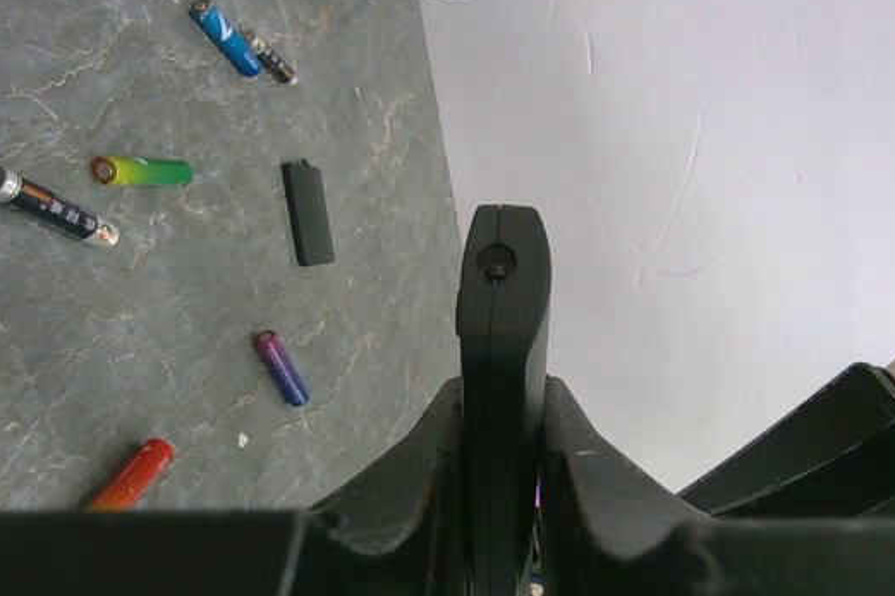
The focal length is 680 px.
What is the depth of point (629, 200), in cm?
74.8
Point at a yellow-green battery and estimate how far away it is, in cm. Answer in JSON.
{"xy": [110, 169], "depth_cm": 22.8}
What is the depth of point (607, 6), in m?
0.71
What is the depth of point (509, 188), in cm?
75.7
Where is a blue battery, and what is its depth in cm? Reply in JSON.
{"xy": [205, 14], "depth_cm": 29.7}
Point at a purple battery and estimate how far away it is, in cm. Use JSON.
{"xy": [277, 359], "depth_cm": 31.9}
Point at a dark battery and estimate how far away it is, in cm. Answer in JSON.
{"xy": [2, 186], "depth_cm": 18.6}
